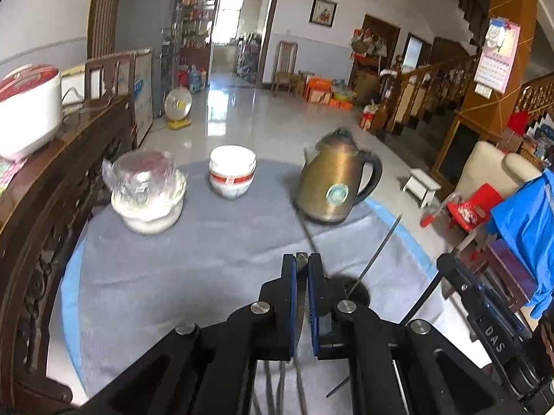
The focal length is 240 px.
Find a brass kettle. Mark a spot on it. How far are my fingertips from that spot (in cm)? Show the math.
Where the fingertips would meet: at (297, 261), depth ≈ 13.1 cm
Brass kettle: at (327, 194), depth ≈ 55.3 cm
Forward = object depth - fingertip depth = 55.3 - 13.1 = 42.2 cm
Right of the fingertips ≈ 7.0 cm
Down from the fingertips ≈ -4.5 cm
Total distance = √(forward² + right² + down²) = √(42.2² + 7.0² + (-4.5)²) = 43.0 cm
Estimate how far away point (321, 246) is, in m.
0.548
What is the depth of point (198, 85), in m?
3.525
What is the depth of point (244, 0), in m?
3.264
